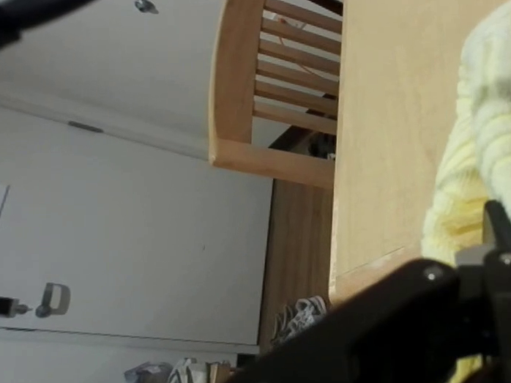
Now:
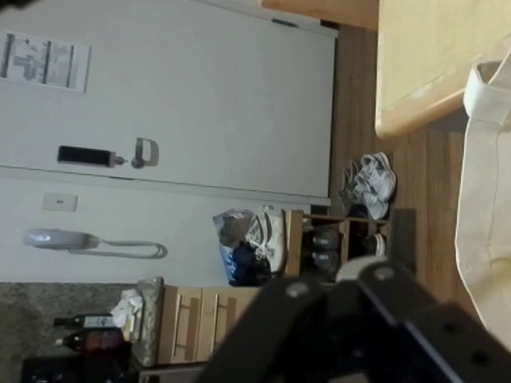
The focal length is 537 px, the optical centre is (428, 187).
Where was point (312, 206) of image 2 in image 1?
[239, 356]
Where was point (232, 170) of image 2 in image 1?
[152, 317]
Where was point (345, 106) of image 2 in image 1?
[280, 247]
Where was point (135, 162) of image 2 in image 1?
[41, 311]
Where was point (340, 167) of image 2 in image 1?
[272, 312]
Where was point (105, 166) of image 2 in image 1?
[3, 316]
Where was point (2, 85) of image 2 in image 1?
out of view
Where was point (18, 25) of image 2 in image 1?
out of view
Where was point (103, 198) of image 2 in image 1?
out of view
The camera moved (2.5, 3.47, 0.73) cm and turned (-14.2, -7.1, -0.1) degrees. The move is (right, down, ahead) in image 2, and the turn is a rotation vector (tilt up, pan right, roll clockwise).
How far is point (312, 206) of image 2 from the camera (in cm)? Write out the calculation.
Match in image 1: (239, 356)
Lens distortion: small
With the camera's turn undone = (239, 356) rotated by (14.2, 7.1, 0.1) degrees = (318, 214)
Shift in y = 214 − 206 = 8 px, too small to triangulate
Depth ≈ 267.3 cm
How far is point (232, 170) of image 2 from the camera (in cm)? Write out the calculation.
Match in image 1: (152, 317)
Lens distortion: small
With the camera's turn undone = (152, 317) rotated by (14.2, 7.1, 0.1) degrees = (238, 178)
Shift in y = 178 − 170 = 8 px, too small to triangulate
Depth ≈ 251.3 cm
